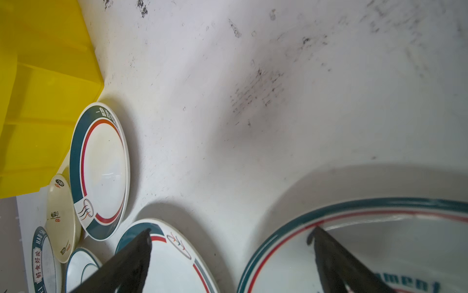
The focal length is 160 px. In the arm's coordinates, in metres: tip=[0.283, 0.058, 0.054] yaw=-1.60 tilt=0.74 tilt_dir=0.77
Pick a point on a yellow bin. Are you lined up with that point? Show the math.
Yellow bin: pixel (51, 78)
Spot straight below the gripper: (260, 213)
Gap right in the image ≈ -0.248 m
Gap up in the image ≈ 0.129 m
Image right, in the arm's axes = (cos(yaw), sin(yaw)) = (cos(-1.60), sin(-1.60)) = (-0.029, -1.000)
Image up, in the arm's axes = (-sin(yaw), cos(yaw)) = (1.000, -0.029)
Move = gap right × image right + gap up × image up = -0.248 × (-0.029, -1.000) + 0.129 × (1.000, -0.029) = (0.136, 0.244) m
New position = tip + move = (0.283, 0.058) + (0.136, 0.244) = (0.419, 0.302) m
Length of the move = √(0.136² + 0.244²) = 0.279 m
Lined up (within 0.02 m)? 0.279 ≥ 0.02, so no
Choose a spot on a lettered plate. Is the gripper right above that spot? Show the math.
Lettered plate: pixel (407, 236)
Spot straight below the gripper: (260, 213)
Gap right in the image ≈ 0.083 m
Gap up in the image ≈ 0.003 m
Image right, in the arm's axes = (cos(yaw), sin(yaw)) = (cos(-1.60), sin(-1.60)) = (-0.029, -1.000)
Image up, in the arm's axes = (-sin(yaw), cos(yaw)) = (1.000, -0.029)
Move = gap right × image right + gap up × image up = 0.083 × (-0.029, -1.000) + 0.003 × (1.000, -0.029) = (0.001, -0.083) m
New position = tip + move = (0.283, 0.058) + (0.001, -0.083) = (0.284, -0.025) m
Length of the move = √(0.001² + (-0.083)²) = 0.083 m
Lined up (within 0.02 m)? 0.083 ≥ 0.02, so no
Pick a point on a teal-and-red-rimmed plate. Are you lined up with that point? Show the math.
Teal-and-red-rimmed plate: pixel (100, 161)
Spot straight below the gripper: (260, 213)
Gap right in the image ≈ -0.261 m
Gap up in the image ≈ 0.029 m
Image right, in the arm's axes = (cos(yaw), sin(yaw)) = (cos(-1.60), sin(-1.60)) = (-0.029, -1.000)
Image up, in the arm's axes = (-sin(yaw), cos(yaw)) = (1.000, -0.029)
Move = gap right × image right + gap up × image up = -0.261 × (-0.029, -1.000) + 0.029 × (1.000, -0.029) = (0.037, 0.260) m
New position = tip + move = (0.283, 0.058) + (0.037, 0.260) = (0.320, 0.318) m
Length of the move = √(0.037² + 0.260²) = 0.263 m
Lined up (within 0.02 m)? 0.263 ≥ 0.02, so no
